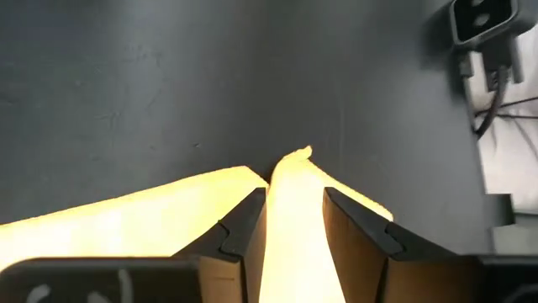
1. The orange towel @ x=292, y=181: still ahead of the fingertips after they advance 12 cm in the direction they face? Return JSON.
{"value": false}
